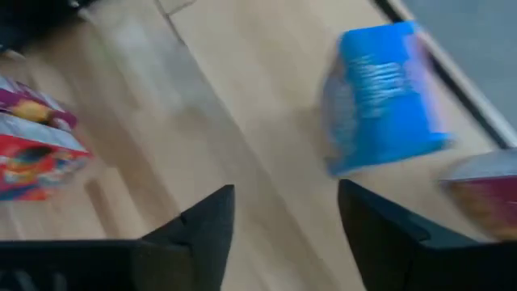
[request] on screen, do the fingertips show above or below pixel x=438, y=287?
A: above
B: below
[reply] A
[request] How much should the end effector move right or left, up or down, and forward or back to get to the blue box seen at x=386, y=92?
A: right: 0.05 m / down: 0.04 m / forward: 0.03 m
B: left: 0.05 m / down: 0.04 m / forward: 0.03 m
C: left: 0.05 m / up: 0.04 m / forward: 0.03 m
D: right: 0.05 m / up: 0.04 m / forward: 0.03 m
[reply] D
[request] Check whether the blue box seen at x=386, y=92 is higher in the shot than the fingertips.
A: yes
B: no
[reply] A
